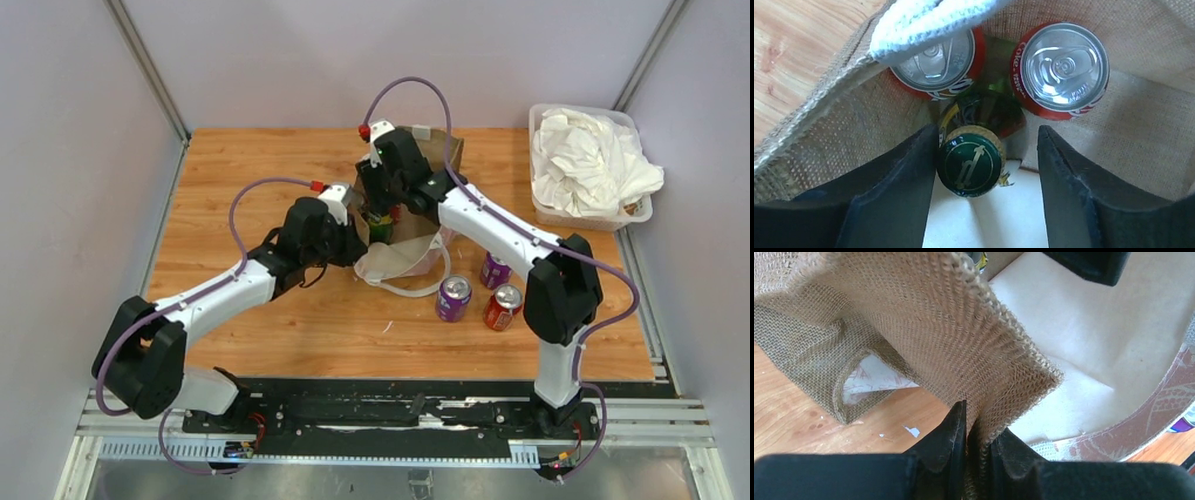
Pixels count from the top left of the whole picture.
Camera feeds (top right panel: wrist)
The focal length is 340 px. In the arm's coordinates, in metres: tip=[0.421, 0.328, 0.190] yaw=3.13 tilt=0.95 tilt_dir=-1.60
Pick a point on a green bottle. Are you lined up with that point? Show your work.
Green bottle: pixel (972, 159)
Spot straight below the gripper: (987, 133)
Offset right in the image ≈ -0.005 m
Offset up in the image ≈ -0.009 m
Image right, in the arm's axes = (cos(yaw), sin(yaw)) = (cos(3.13), sin(3.13)) = (-1.000, 0.012)
Image up, in the arm's axes = (-sin(yaw), cos(yaw)) = (-0.012, -1.000)
Move = offset right · image right + offset up · image up = -0.005 · (-1.000, 0.012) + (-0.009) · (-0.012, -1.000) = (0.005, 0.009) m
Target = tip + move = (0.421, 0.328) + (0.005, 0.009) = (0.426, 0.337) m
Length of the move = √(0.005² + 0.009²) = 0.010 m
Lined up (within 0.02 m)? 0.010 < 0.02, so yes
